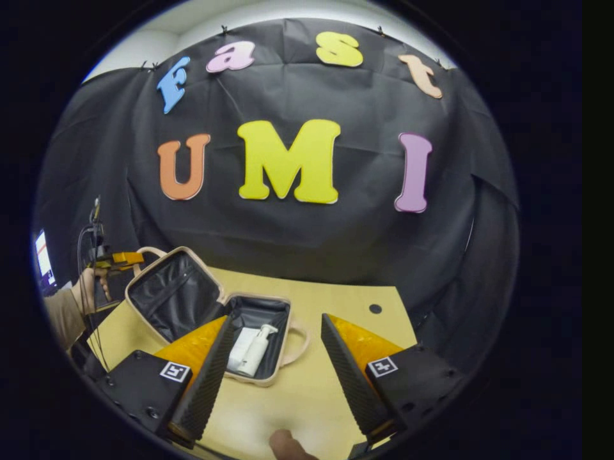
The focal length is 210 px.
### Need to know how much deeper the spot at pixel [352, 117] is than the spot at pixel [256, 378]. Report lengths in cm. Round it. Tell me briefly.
Around 29 cm deeper.

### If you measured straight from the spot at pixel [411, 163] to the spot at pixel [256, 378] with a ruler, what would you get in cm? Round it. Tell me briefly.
Approximately 90 cm.

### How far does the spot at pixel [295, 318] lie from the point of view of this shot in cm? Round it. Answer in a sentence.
The depth is 65 cm.

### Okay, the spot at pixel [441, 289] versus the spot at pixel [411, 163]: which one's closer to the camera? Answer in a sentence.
It looks like the spot at pixel [411, 163] is nearer.

